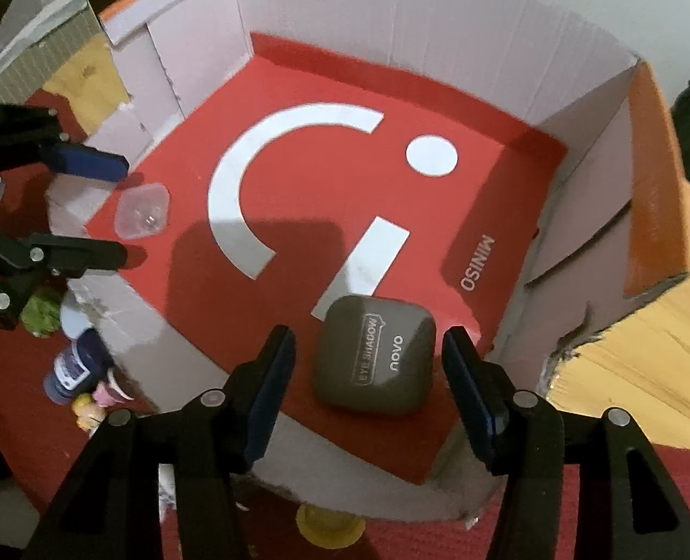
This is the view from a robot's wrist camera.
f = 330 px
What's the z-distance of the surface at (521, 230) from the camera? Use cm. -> Approximately 18.8 cm.
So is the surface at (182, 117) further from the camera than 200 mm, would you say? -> Yep.
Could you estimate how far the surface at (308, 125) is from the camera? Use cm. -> Approximately 23.0 cm.
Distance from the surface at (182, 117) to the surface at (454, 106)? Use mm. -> Approximately 222 mm.
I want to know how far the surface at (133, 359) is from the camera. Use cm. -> Approximately 15.9 cm.
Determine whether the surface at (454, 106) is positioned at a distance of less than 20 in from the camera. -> Yep.
